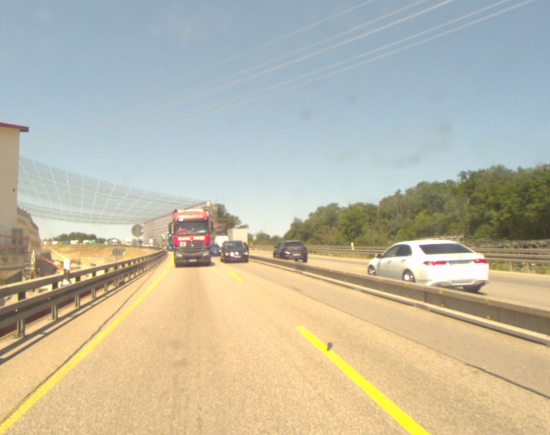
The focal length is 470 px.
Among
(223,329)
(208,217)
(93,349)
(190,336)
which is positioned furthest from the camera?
(208,217)

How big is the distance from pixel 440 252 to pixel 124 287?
11.3 metres

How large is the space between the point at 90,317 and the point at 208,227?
21430 mm

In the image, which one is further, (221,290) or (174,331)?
(221,290)

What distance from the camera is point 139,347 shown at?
7.41 m

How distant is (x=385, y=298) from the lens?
12315 millimetres

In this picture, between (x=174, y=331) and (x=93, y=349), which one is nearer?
(x=93, y=349)

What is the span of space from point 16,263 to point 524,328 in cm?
2363

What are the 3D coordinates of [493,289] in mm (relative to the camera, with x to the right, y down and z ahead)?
(4606, 1600, 11057)

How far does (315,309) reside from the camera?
1136cm

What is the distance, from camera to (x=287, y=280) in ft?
64.3

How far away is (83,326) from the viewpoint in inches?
365

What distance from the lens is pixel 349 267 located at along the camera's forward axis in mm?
26347

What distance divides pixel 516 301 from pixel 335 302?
4123mm

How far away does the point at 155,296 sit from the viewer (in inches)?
571

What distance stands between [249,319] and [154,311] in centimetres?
280

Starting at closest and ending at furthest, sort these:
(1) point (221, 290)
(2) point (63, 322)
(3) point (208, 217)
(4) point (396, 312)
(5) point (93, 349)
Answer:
(5) point (93, 349) < (2) point (63, 322) < (4) point (396, 312) < (1) point (221, 290) < (3) point (208, 217)

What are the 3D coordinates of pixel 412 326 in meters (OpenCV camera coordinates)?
(2.48, 2.06, 9.26)

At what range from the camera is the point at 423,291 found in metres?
10.5

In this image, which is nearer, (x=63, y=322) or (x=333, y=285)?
(x=63, y=322)

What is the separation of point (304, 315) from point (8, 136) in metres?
21.4

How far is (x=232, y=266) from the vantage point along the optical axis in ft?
102

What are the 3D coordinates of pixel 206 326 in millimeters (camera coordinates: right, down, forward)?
(-1430, 2188, 9232)
